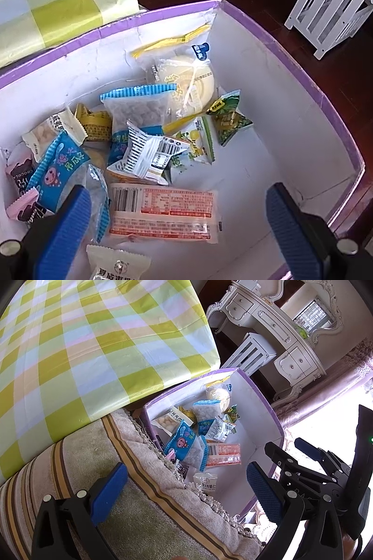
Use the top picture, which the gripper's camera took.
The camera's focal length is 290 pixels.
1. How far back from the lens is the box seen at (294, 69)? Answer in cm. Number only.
28.2
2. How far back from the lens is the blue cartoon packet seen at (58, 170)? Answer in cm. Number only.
25.0
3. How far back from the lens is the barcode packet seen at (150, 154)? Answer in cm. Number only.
25.5
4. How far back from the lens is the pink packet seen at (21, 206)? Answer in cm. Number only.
23.4
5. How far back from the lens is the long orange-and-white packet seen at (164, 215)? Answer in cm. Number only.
25.5
